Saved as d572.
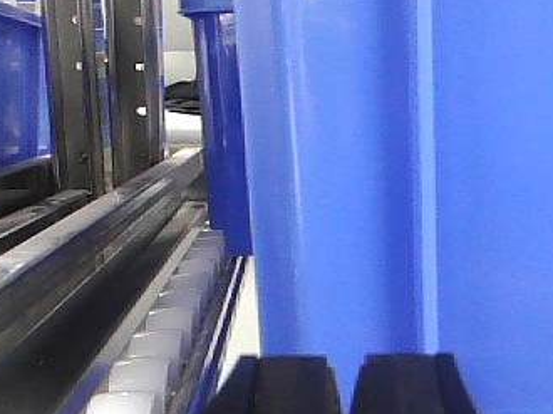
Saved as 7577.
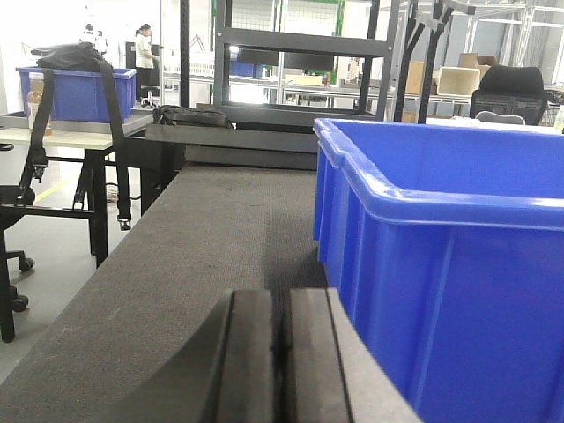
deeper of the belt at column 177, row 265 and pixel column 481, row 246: The belt at column 177, row 265
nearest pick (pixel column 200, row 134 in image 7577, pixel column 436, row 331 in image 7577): Pixel column 436, row 331 in image 7577
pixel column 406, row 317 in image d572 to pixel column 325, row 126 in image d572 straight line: 4.6 cm
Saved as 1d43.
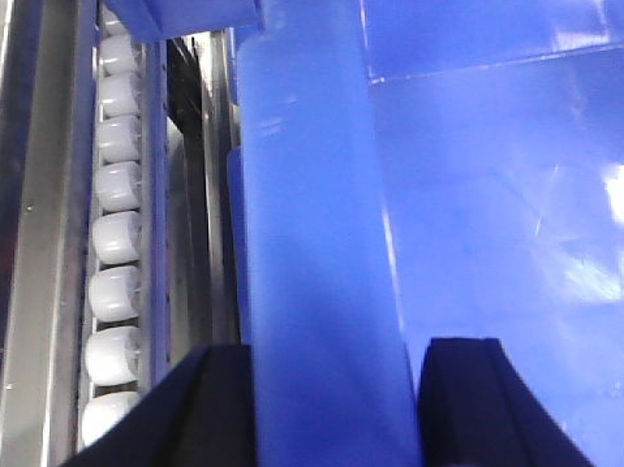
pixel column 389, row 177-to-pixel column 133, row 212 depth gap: 13.7 cm
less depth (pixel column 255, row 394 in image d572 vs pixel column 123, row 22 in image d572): Pixel column 255, row 394 in image d572
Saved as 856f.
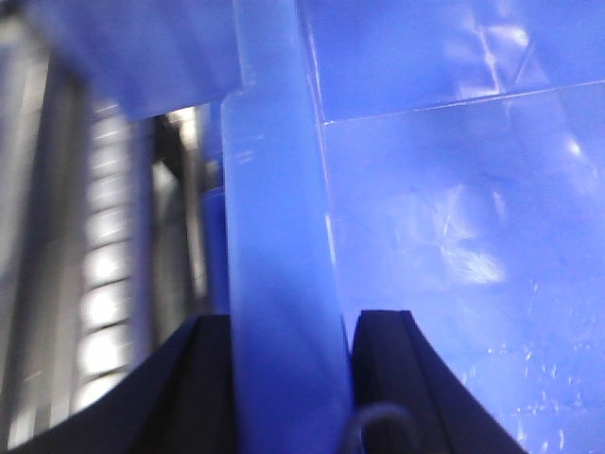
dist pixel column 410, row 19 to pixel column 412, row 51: 2.4 cm
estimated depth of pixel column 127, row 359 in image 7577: 35.3 cm
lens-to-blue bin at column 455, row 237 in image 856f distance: 27.6 cm
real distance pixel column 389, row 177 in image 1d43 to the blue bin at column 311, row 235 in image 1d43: 19.1 cm
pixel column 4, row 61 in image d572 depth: 82.8 cm
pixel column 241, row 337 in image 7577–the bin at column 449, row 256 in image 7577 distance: 20.2 cm
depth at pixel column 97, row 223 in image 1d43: 41.7 cm
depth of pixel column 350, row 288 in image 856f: 27.0 cm
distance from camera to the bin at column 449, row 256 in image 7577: 25.3 cm
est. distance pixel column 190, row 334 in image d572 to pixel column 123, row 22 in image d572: 56.1 cm
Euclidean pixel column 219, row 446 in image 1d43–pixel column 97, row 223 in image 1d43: 35.4 cm
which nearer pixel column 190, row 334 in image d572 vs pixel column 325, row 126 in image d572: Pixel column 325, row 126 in image d572
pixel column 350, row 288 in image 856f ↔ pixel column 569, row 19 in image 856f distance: 18.8 cm
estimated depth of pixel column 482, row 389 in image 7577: 28.8 cm
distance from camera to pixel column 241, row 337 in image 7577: 8.4 cm
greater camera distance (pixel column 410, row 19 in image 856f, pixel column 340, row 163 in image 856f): Pixel column 340, row 163 in image 856f
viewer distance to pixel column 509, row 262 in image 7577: 25.7 cm
